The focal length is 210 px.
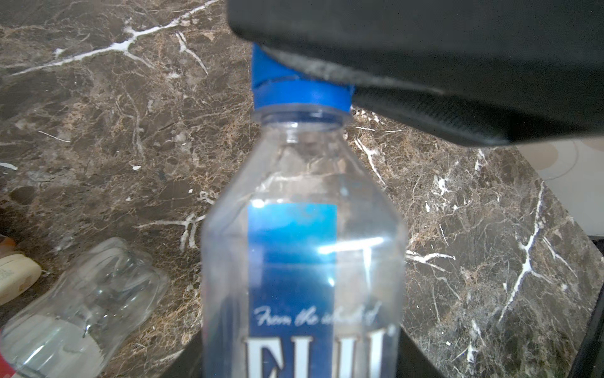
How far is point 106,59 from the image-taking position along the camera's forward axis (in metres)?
0.24

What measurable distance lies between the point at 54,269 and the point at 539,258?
1.897 ft

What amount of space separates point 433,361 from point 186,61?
0.43 m

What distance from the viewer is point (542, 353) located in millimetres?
266

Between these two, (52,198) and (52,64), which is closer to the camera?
(52,198)

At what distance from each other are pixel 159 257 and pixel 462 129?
236 millimetres

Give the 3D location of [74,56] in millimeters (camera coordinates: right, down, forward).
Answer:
(-249, -137, 233)

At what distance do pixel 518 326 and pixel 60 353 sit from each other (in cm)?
45.0

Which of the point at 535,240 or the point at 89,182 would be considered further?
the point at 535,240

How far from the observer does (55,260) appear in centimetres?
17.7

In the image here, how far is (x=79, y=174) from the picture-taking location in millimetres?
200

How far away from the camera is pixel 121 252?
5.71 inches

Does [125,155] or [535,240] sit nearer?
[125,155]

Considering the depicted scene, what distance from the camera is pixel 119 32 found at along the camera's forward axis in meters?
0.26

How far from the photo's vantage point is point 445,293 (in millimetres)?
257

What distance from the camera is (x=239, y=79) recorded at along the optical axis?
0.28 m

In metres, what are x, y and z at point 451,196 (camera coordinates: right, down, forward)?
(0.221, 0.010, 0.307)
